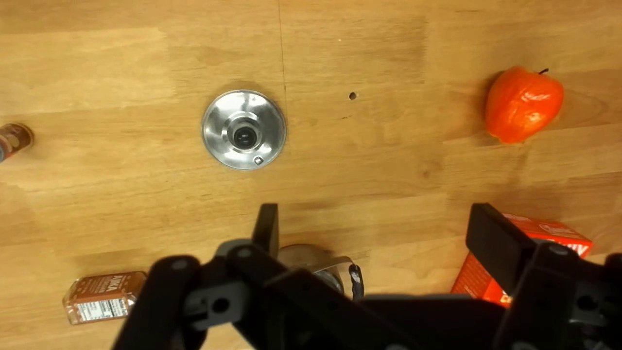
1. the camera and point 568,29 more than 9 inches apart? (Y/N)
Y.
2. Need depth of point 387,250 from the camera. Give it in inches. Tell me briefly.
Roughly 20.2 inches from the viewpoint.
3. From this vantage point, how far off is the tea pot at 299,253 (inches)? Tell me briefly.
18.2 inches, roughly.
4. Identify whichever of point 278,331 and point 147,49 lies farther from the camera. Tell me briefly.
Point 147,49, it's more distant.
